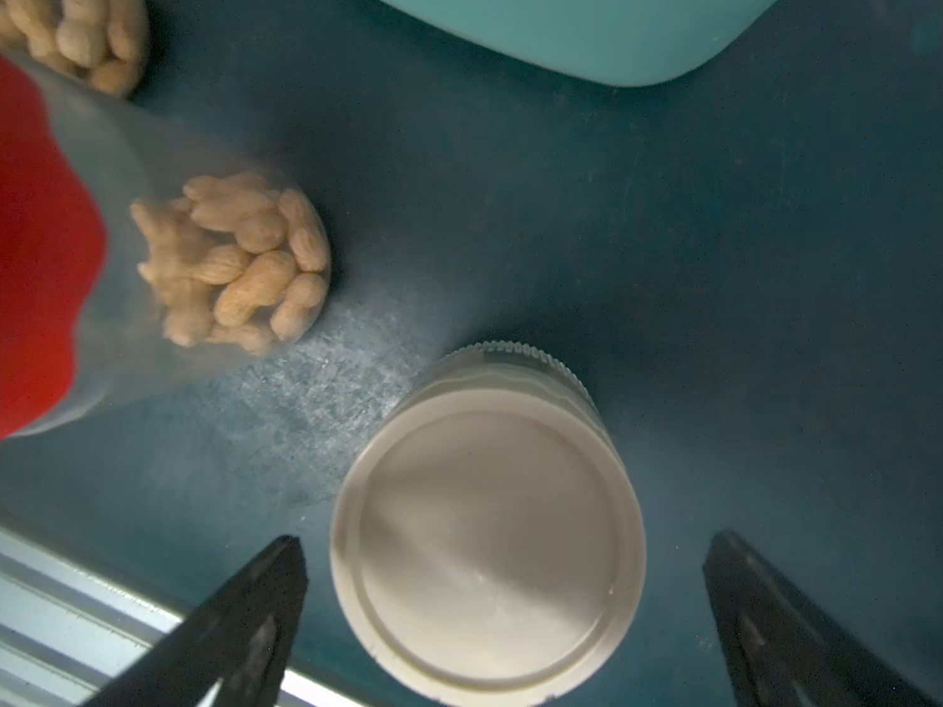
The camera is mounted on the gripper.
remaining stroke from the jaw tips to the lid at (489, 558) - 0.2 in.
